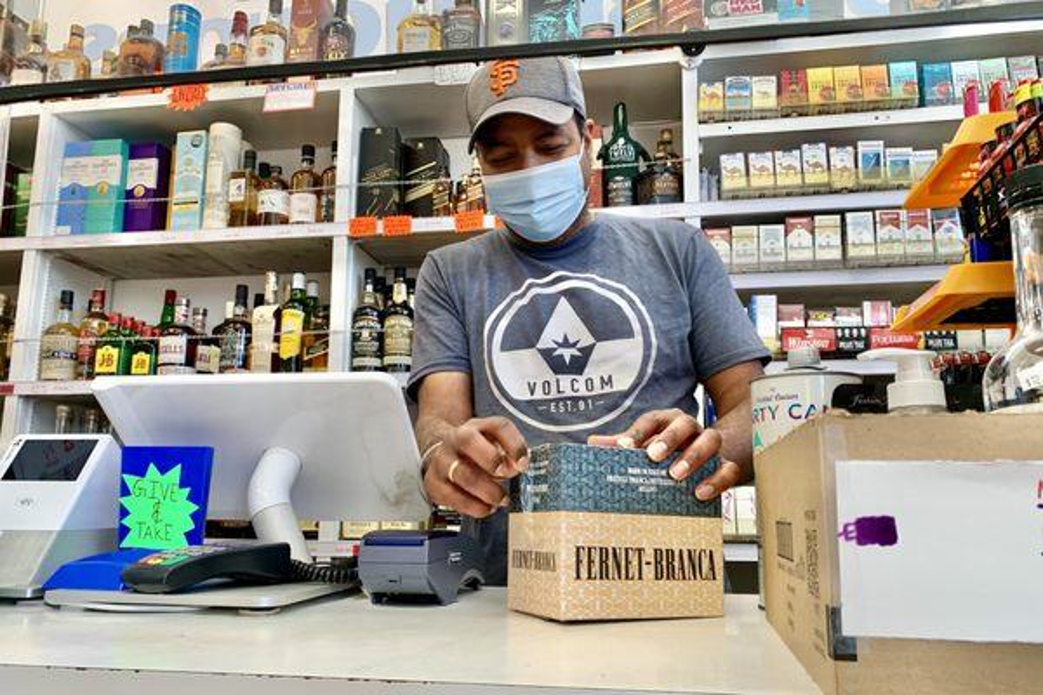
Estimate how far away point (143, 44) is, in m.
2.535
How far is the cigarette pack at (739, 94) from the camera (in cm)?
241.2
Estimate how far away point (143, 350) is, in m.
2.654
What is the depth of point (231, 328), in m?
2.625
